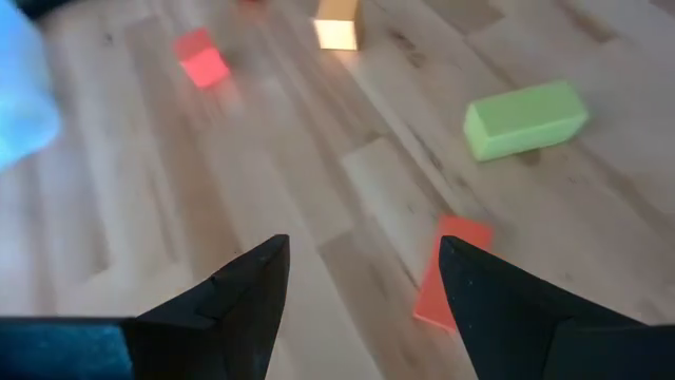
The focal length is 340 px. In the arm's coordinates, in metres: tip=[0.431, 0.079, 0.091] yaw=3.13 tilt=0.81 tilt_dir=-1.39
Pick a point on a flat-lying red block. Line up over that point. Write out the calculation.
Flat-lying red block: pixel (434, 295)
Going straight down, the gripper lands at: (391, 298)
Error right in the picture ≈ 0.023 m
Error up in the picture ≈ 0.000 m
Picture right, in the arm's axes = (cos(yaw), sin(yaw)) = (cos(3.13), sin(3.13)) = (-1.000, 0.012)
Picture up, in the arm's axes = (-sin(yaw), cos(yaw)) = (-0.012, -1.000)
Move = error right × picture right + error up × picture up = 0.023 × (-1.000, 0.012) + 0.000 × (-0.012, -1.000) = (-0.023, 0.000) m
Target = tip + move = (0.431, 0.079) + (-0.023, 0.000) = (0.408, 0.079) m
Distance to move = √((-0.023)² + 0.000²) = 0.023 m
Already lined up (within 0.02 m)? 0.023 ≥ 0.02, so no
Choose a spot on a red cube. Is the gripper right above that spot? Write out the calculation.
Red cube: pixel (200, 58)
Going straight down, the gripper lands at: (391, 298)
Error right in the picture ≈ -0.140 m
Error up in the picture ≈ 0.186 m
Picture right, in the arm's axes = (cos(yaw), sin(yaw)) = (cos(3.13), sin(3.13)) = (-1.000, 0.012)
Picture up, in the arm's axes = (-sin(yaw), cos(yaw)) = (-0.012, -1.000)
Move = error right × picture right + error up × picture up = -0.140 × (-1.000, 0.012) + 0.186 × (-0.012, -1.000) = (0.138, -0.188) m
Target = tip + move = (0.431, 0.079) + (0.138, -0.188) = (0.569, -0.109) m
Distance to move = √(0.138² + (-0.188)²) = 0.233 m
Lined up (within 0.02 m)? 0.233 ≥ 0.02, so no
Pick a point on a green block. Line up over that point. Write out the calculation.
Green block: pixel (524, 118)
Going straight down, the gripper lands at: (391, 298)
Error right in the picture ≈ 0.086 m
Error up in the picture ≈ 0.097 m
Picture right, in the arm's axes = (cos(yaw), sin(yaw)) = (cos(3.13), sin(3.13)) = (-1.000, 0.012)
Picture up, in the arm's axes = (-sin(yaw), cos(yaw)) = (-0.012, -1.000)
Move = error right × picture right + error up × picture up = 0.086 × (-1.000, 0.012) + 0.097 × (-0.012, -1.000) = (-0.087, -0.096) m
Target = tip + move = (0.431, 0.079) + (-0.087, -0.096) = (0.344, -0.017) m
Distance to move = √((-0.087)² + (-0.096)²) = 0.130 m
Already lined up (within 0.02 m)? 0.130 ≥ 0.02, so no
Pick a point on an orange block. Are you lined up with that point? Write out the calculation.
Orange block: pixel (336, 26)
Going straight down, the gripper lands at: (391, 298)
Error right in the picture ≈ -0.028 m
Error up in the picture ≈ 0.203 m
Picture right, in the arm's axes = (cos(yaw), sin(yaw)) = (cos(3.13), sin(3.13)) = (-1.000, 0.012)
Picture up, in the arm's axes = (-sin(yaw), cos(yaw)) = (-0.012, -1.000)
Move = error right × picture right + error up × picture up = -0.028 × (-1.000, 0.012) + 0.203 × (-0.012, -1.000) = (0.026, -0.203) m
Target = tip + move = (0.431, 0.079) + (0.026, -0.203) = (0.457, -0.124) m
Distance to move = √(0.026² + (-0.203)²) = 0.205 m
Lined up (within 0.02 m)? 0.205 ≥ 0.02, so no
